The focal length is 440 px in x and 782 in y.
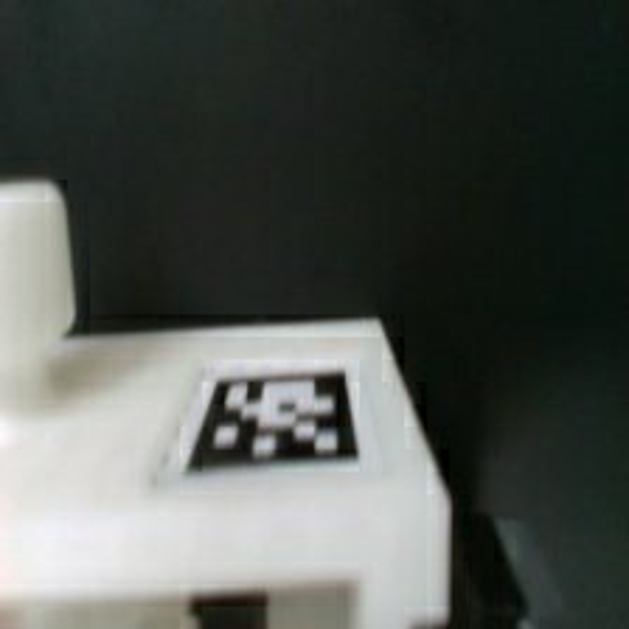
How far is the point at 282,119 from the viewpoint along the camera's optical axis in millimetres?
81

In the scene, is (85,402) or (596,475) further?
(596,475)

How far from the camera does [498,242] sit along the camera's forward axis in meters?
0.085

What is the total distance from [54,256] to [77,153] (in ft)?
0.082

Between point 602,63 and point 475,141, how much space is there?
0.024m

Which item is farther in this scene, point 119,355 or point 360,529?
point 119,355

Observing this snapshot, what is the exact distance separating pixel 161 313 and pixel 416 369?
5.1 cm

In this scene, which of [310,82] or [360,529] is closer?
[360,529]

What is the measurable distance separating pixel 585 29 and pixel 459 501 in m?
0.056

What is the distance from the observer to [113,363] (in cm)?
7.6

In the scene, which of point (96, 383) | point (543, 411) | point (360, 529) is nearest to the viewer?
point (360, 529)

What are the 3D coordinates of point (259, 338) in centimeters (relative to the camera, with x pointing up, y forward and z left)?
(-0.3, 8.3, 1.1)

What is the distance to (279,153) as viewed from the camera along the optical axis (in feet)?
0.270

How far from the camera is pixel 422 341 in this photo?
88 millimetres

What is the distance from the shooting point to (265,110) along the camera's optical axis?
0.081 meters

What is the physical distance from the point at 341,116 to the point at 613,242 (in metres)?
0.054

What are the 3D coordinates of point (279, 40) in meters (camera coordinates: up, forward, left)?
(0.027, 0.079, 0.007)

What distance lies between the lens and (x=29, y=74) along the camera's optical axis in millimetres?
80

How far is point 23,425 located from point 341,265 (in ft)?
0.173

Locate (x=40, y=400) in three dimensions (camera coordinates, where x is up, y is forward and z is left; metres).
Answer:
(-0.007, 0.063, 0.039)

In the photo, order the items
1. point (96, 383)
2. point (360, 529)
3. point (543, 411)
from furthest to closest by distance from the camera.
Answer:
point (543, 411), point (96, 383), point (360, 529)

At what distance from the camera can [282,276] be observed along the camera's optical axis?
0.282ft

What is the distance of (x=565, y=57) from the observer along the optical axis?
0.080 meters
